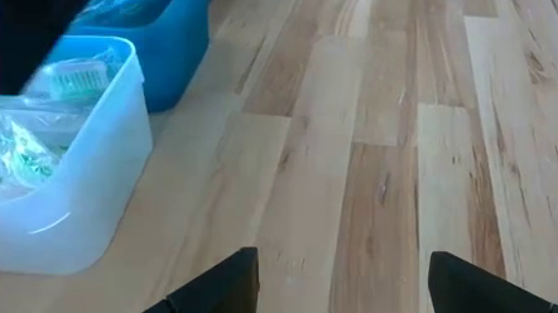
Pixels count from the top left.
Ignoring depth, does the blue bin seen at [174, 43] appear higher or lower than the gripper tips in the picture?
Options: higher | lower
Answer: higher
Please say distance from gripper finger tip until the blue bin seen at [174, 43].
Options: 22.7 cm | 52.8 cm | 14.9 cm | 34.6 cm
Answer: 22.7 cm
